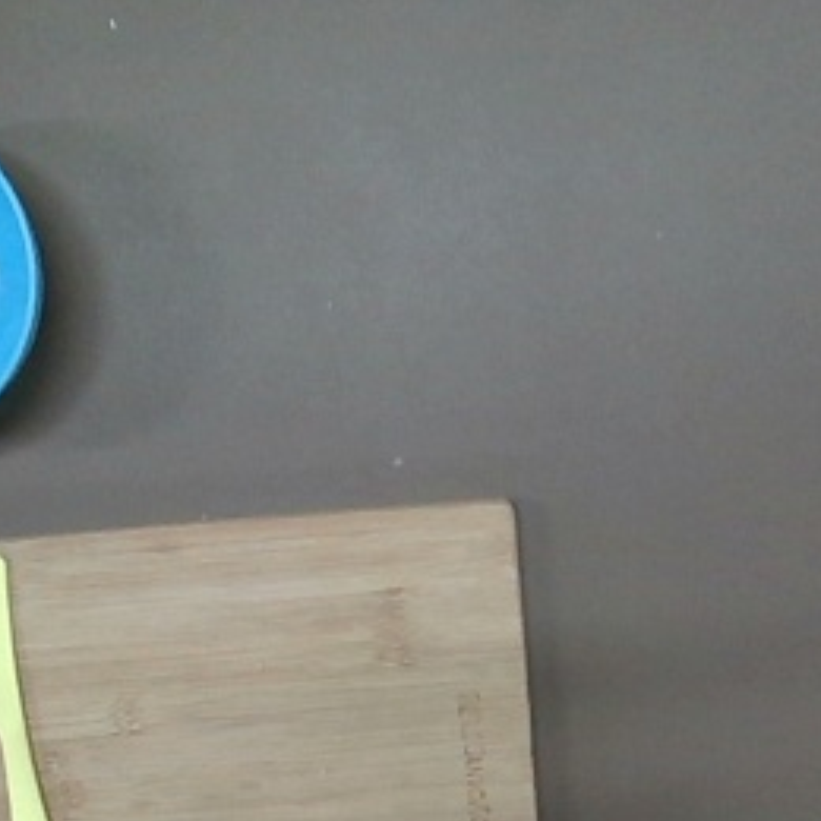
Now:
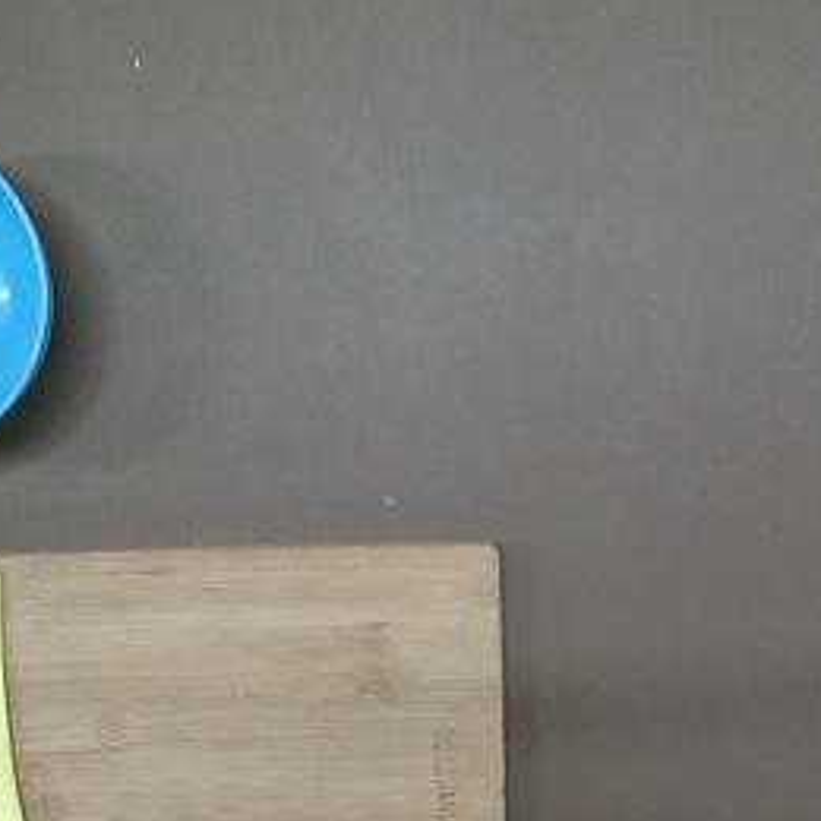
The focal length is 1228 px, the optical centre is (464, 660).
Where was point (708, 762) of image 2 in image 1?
[739, 712]
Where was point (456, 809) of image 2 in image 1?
[484, 774]
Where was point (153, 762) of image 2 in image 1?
[172, 743]
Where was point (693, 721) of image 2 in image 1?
[721, 671]
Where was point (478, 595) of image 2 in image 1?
[495, 553]
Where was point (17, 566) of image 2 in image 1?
[22, 551]
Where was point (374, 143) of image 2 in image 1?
[362, 92]
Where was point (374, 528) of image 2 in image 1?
[384, 492]
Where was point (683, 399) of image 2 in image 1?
[695, 340]
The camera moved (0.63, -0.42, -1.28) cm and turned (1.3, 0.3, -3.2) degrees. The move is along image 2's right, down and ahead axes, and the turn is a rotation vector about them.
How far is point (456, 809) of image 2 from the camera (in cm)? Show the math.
Match in image 1: (484, 774)
Lens distortion: small
With the camera's turn undone = (484, 774) rotated by (-1.3, -0.3, 3.2) degrees = (470, 803)
Disparity in x = 470 - 456 = 14 px
Pixels from centre = 470 - 464 = 6 px
Depth = (focal length × move right - pixels from centre × move ahead) / disparity = (1228 × 0.63 - 6 × (-1.28)) / 14 = (773.64 - (-7.68)) / 14 = 781.32 / 14 = 55.8 cm
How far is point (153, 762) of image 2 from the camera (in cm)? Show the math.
Match in image 1: (172, 743)
Lens distortion: small
With the camera's turn undone = (172, 743) rotated by (-1.3, -0.3, 3.2) degrees = (160, 754)
Disparity in y = 754 - 762 = -8 px, too small to triangulate
Estimated depth ≈ 56.3 cm
